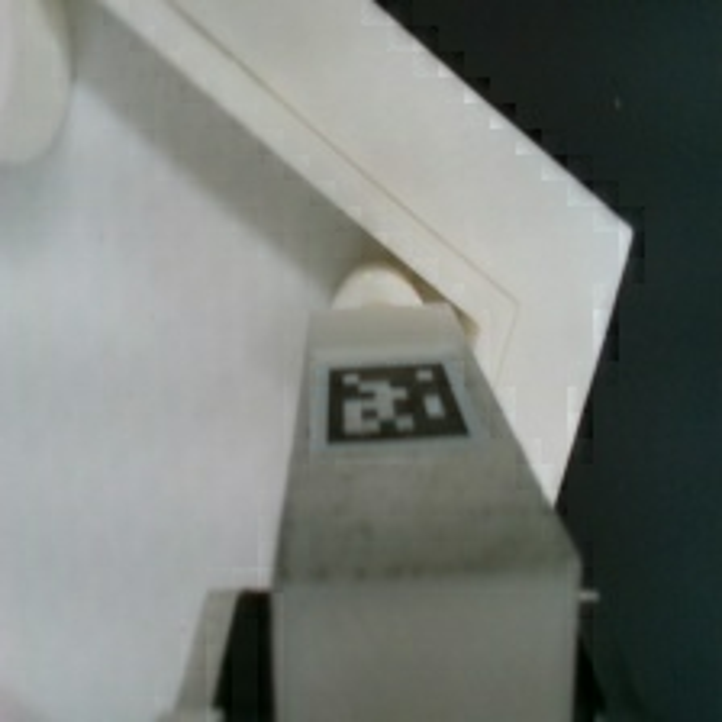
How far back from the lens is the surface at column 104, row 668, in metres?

From the lens, the surface at column 104, row 668 is about 0.161 m away.

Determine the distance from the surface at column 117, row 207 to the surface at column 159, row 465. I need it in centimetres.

Taking depth into account, the surface at column 117, row 207 and the surface at column 159, row 465 are 4.5 cm apart.

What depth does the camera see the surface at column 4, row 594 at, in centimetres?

The estimated depth of the surface at column 4, row 594 from the camera is 16.0 cm.

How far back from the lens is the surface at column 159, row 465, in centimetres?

The z-distance from the camera to the surface at column 159, row 465 is 15.5 cm.

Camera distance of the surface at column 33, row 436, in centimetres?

The surface at column 33, row 436 lies at roughly 15.6 cm from the camera.

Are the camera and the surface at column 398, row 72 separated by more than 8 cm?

yes

